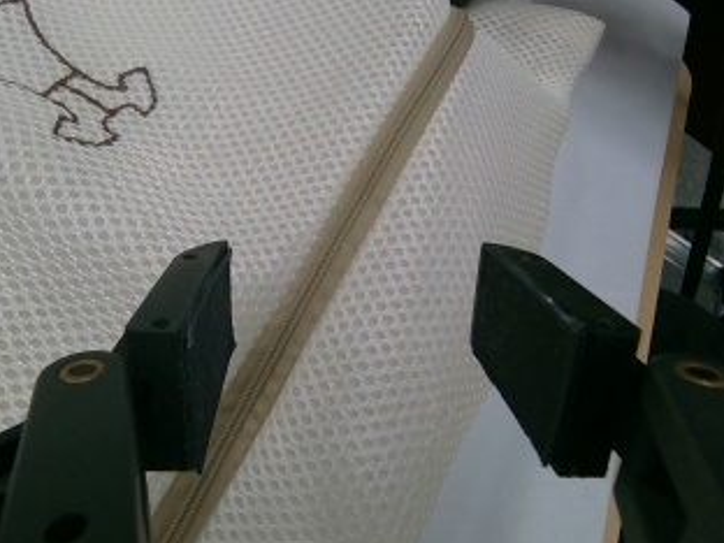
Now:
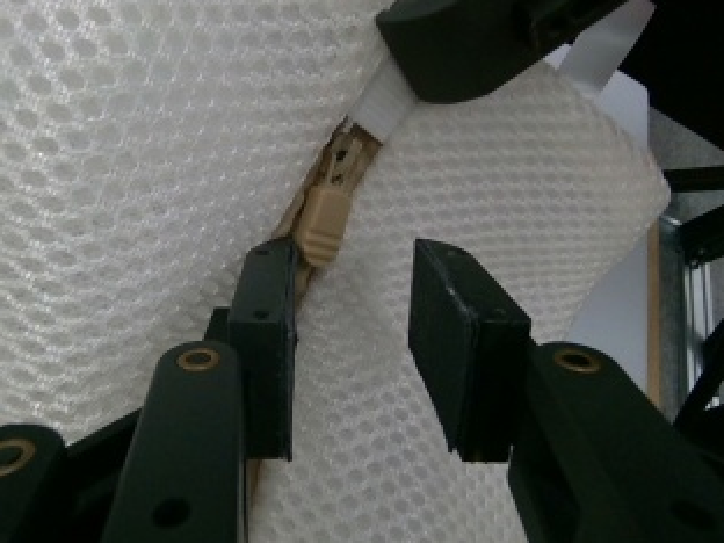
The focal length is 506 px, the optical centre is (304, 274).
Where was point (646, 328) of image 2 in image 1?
[664, 146]
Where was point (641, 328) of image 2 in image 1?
[661, 144]
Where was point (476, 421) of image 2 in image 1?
on the gripper
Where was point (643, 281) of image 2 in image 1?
[667, 121]
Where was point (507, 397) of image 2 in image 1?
on the gripper
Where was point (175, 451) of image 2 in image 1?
on the gripper
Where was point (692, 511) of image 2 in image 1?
on the gripper
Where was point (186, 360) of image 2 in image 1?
on the gripper
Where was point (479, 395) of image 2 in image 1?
on the gripper
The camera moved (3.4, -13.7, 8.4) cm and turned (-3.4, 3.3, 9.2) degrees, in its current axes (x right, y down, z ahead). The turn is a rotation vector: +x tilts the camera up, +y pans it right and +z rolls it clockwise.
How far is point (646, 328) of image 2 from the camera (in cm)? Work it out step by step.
Same point in image 1: (664, 146)
Lens distortion: small
With the camera's turn undone = (664, 146) rotated by (3.4, -3.3, -9.2) degrees = (602, 66)
Disparity in y = 66 − 328 = -262 px
Pixels from centre = 66 − 274 = -208 px
Depth = (focal length × move down − pixels from centre × move ahead) / disparity = (506 × (-13.7) − (-208) × 8.4) / (-262) = (-6932.2 − (-1747.2)) / (-262) = -5185 / (-262) = 19.8 cm
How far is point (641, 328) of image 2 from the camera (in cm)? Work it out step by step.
Same point in image 1: (661, 144)
Lens distortion: small
With the camera's turn undone = (661, 144) rotated by (3.4, -3.3, -9.2) degrees = (599, 64)
Disparity in y = 64 − 328 = -264 px
Pixels from centre = 64 − 274 = -210 px
Depth = (focal length × move down − pixels from centre × move ahead) / disparity = (506 × (-13.7) − (-210) × 8.4) / (-264) = (-6932.2 − (-1764)) / (-264) = -5168.2 / (-264) = 19.6 cm
